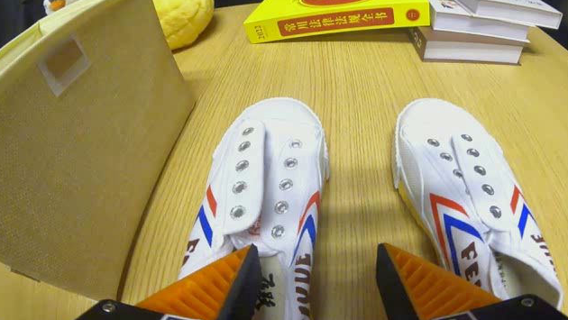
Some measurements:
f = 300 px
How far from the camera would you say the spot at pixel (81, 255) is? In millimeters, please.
153
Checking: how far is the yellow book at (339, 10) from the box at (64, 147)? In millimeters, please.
356
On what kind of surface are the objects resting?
The objects are resting on a light brown surface with a wood-grain pattern.
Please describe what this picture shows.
The picture shows a pair of white sneakers with red and blue stripes on a wood-grain surface, with a tan box at the left, books in the background, and orange and black gripper fingers at the bottom.
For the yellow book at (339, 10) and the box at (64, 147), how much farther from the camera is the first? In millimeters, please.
191
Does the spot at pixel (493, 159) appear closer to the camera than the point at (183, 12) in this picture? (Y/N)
Y
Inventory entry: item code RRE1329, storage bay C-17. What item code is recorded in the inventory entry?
RRE1329
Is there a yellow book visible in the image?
Yes, a yellow book is visible near the top of the image.
